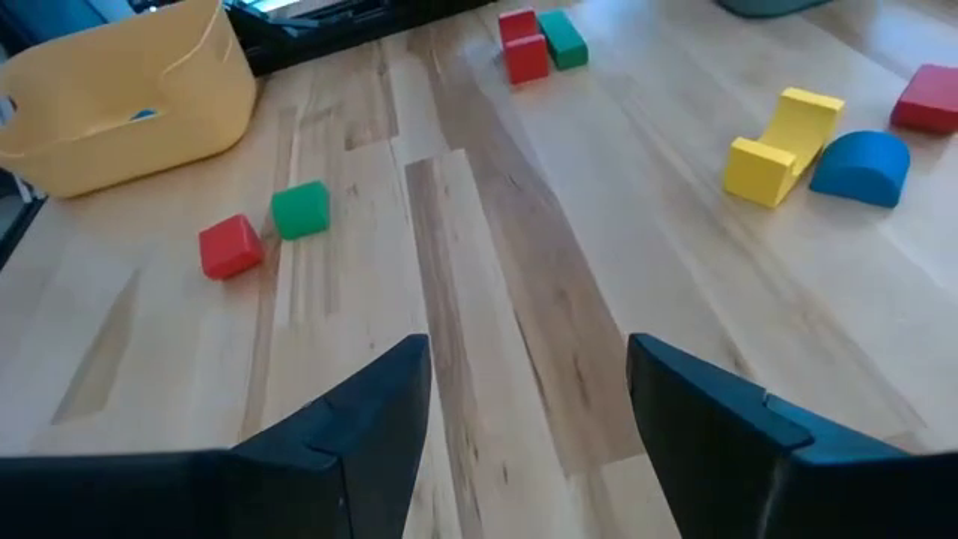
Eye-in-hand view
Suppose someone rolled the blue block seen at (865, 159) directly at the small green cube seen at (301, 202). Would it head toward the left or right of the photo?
left

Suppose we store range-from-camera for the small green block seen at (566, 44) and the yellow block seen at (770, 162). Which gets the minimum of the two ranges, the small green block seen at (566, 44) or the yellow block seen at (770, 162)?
the yellow block

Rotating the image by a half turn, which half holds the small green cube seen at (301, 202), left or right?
right

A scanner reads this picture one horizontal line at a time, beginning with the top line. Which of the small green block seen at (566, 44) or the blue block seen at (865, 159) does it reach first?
the small green block

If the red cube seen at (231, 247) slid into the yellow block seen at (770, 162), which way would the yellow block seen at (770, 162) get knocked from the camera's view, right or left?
right

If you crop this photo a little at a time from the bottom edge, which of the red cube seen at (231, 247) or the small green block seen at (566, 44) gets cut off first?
the red cube

